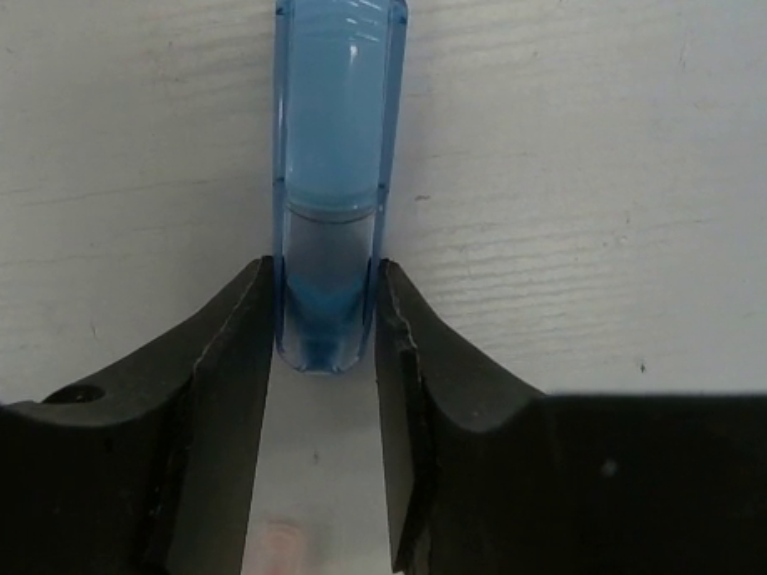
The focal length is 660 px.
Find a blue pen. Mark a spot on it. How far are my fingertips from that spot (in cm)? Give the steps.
Where the fingertips would meet: at (325, 278), depth: about 14.9 cm
Blue pen: at (340, 15), depth: about 12.7 cm
Forward = object depth - fingertip depth = 12.7 - 14.9 = -2.2 cm
Right of the fingertips: about 0.4 cm
Down from the fingertips: about -5.3 cm
Total distance = sqrt(forward^2 + right^2 + down^2) = sqrt((-2.2)^2 + 0.4^2 + (-5.3)^2) = 5.8 cm
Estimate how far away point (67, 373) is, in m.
0.153
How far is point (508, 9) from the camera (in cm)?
14.1
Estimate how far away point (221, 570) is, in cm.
9.4
